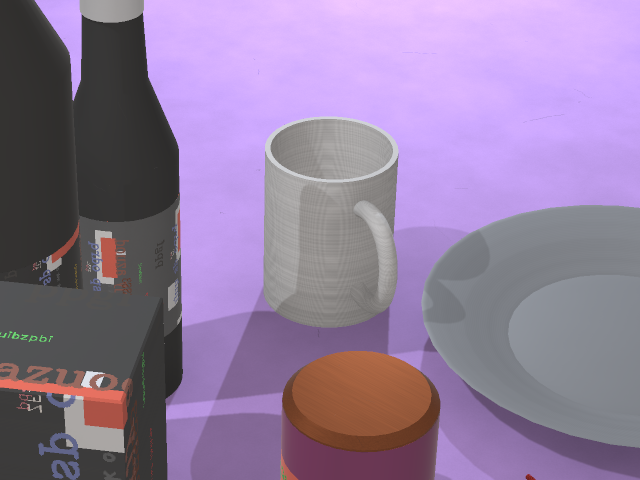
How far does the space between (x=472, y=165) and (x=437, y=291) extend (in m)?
0.180

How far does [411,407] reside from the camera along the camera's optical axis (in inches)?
28.25

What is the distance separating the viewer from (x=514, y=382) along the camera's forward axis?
0.920 meters

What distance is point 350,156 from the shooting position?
3.257 feet

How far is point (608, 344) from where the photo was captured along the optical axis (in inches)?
37.83

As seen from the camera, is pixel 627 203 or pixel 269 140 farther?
pixel 627 203

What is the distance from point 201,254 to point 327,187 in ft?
0.447

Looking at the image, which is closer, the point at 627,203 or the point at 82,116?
the point at 82,116

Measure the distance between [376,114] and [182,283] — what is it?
0.241 m

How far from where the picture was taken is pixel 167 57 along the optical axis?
124.9 cm

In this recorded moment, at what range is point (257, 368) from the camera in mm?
940

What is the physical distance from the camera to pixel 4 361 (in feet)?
1.922

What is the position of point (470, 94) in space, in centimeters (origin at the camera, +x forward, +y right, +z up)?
(121.4, 10.5, 10.1)

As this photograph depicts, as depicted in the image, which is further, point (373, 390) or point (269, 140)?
point (269, 140)

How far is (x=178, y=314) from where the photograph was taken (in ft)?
2.956

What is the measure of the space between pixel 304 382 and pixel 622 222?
1.218 ft

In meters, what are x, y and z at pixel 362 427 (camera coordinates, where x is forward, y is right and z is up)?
(0.706, 0.017, -0.076)
